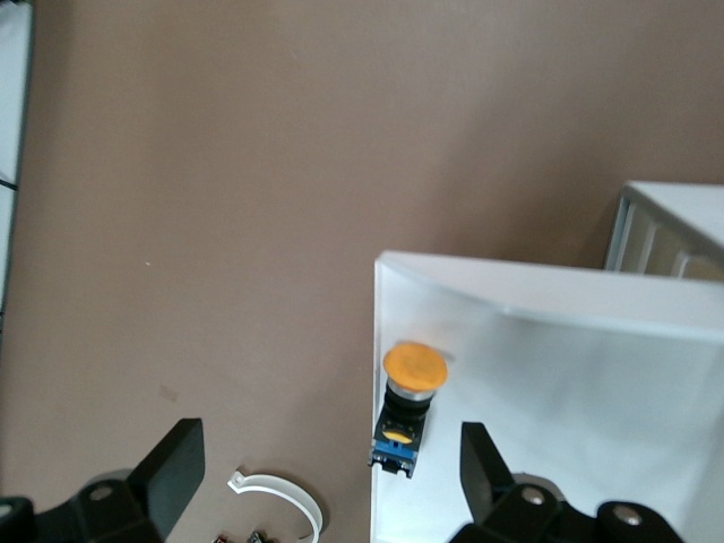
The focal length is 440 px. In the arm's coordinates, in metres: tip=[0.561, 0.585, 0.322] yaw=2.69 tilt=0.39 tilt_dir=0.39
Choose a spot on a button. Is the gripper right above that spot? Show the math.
Button: pixel (407, 405)
Spot straight below the gripper: (392, 304)
Gap right in the picture ≈ 0.013 m
Gap up in the picture ≈ -0.059 m
Picture right, in the arm's axes = (cos(yaw), sin(yaw)) = (cos(2.69), sin(2.69)) = (-0.900, 0.436)
Picture up, in the arm's axes = (-sin(yaw), cos(yaw)) = (-0.436, -0.900)
Move = gap right × picture right + gap up × picture up = 0.013 × (-0.900, 0.436) + (-0.059) × (-0.436, -0.900) = (0.014, 0.059) m
Goal = tip + move = (0.561, 0.585) + (0.014, 0.059) = (0.575, 0.644) m
Distance to move = √(0.014² + 0.059²) = 0.061 m
Lined up (within 0.02 m)? 0.061 ≥ 0.02, so no
